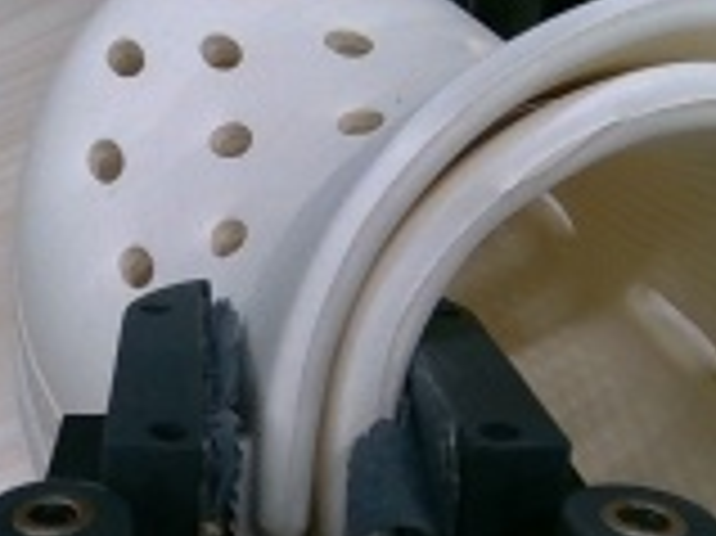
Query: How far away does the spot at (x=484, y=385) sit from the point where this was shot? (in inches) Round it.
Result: 3in
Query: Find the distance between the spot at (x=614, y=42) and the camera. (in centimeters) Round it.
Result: 10cm
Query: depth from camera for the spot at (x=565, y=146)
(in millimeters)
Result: 96mm
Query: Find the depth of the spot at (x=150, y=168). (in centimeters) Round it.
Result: 15cm
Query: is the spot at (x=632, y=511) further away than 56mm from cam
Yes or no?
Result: Yes
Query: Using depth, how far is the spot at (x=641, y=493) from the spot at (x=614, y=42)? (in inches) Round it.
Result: 2in
